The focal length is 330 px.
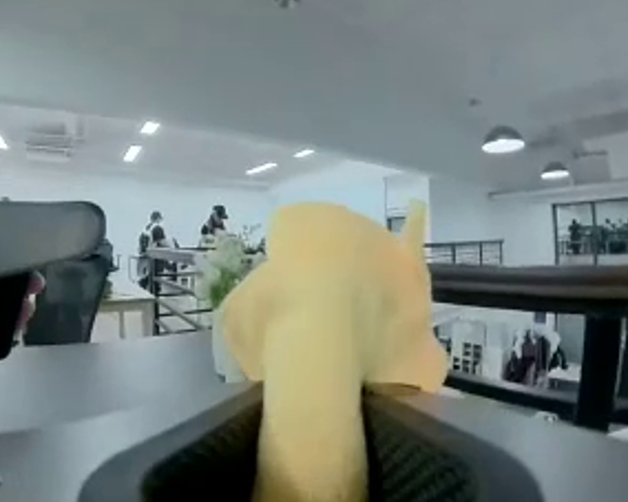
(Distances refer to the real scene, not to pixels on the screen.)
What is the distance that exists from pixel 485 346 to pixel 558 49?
634.8 centimetres

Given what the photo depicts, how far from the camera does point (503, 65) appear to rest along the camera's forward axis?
3.454 meters

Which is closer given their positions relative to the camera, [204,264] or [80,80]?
[204,264]

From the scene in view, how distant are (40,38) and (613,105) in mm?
7173

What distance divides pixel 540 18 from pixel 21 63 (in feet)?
16.344

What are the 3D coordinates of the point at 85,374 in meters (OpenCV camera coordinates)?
(-0.564, 0.319, 0.718)

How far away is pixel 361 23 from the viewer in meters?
3.065

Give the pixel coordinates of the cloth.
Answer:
(326, 308)

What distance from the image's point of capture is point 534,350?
6.588 meters

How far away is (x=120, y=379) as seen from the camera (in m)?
0.714

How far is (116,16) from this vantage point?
7.108 ft

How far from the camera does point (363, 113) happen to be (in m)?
3.807

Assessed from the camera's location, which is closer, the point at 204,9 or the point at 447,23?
the point at 204,9

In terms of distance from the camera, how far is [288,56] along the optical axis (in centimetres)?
306.9

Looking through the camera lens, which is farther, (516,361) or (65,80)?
(516,361)

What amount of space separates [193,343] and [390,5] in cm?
348.7

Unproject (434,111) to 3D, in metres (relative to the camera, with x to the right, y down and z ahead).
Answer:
(1.771, -2.011, 4.409)

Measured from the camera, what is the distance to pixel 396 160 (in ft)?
14.287
